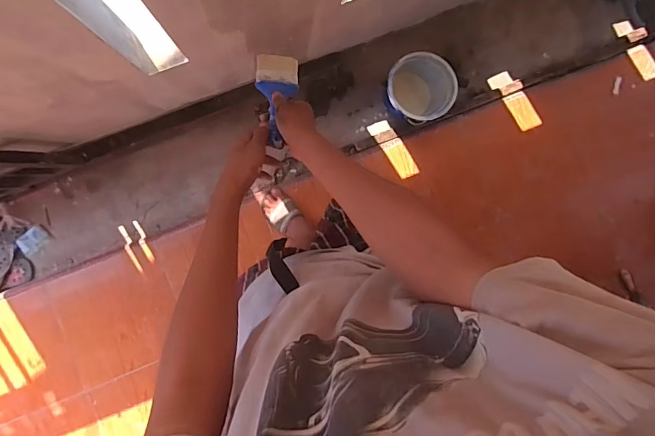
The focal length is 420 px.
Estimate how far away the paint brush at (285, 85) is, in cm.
71.1
